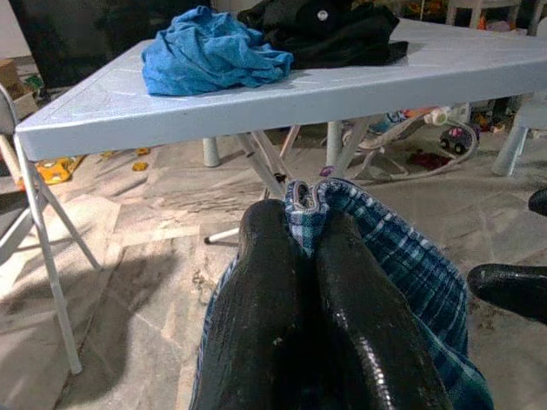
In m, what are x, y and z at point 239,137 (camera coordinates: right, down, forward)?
(-0.072, -0.142, 0.738)

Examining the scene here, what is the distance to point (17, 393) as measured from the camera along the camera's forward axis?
3.062 ft

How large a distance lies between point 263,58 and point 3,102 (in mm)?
827

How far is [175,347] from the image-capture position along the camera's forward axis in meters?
1.01

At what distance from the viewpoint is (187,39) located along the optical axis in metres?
0.45

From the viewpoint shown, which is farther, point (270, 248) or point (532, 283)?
point (532, 283)

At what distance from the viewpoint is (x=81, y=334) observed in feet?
3.52

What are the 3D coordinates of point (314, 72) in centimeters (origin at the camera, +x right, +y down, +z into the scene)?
(6.0, -19.6, 51.8)

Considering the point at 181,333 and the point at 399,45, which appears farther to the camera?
the point at 181,333

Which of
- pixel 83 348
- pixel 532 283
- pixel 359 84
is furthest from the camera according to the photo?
pixel 83 348

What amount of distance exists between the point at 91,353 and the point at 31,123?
81.5 cm

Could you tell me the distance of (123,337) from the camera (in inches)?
41.56

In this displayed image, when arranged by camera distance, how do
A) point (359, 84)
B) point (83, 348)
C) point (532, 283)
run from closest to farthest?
point (532, 283) < point (359, 84) < point (83, 348)

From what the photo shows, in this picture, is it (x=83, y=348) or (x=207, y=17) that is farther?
(x=83, y=348)

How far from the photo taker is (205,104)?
0.43 meters

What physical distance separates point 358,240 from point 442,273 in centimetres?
5.6

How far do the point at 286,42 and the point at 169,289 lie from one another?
92.8 cm

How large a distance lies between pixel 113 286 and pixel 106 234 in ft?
1.12

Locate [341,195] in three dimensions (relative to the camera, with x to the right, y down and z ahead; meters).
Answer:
(0.019, -0.003, 0.101)

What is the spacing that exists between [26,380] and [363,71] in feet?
3.75

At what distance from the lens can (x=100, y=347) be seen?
1.03m

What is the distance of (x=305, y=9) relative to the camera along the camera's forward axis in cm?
53.2

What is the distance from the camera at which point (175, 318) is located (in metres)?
1.10
